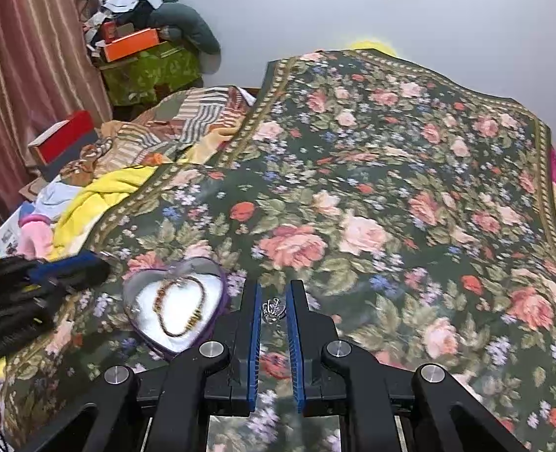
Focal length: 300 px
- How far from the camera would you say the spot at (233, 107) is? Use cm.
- Around 100.7 cm
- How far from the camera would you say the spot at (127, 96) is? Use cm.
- Around 147.2 cm
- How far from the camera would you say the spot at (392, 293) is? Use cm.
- Around 25.5 cm
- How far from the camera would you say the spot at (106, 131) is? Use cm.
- Around 90.7 cm
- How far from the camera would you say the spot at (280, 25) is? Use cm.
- Around 132.5 cm
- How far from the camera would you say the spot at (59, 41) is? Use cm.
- Around 116.0 cm
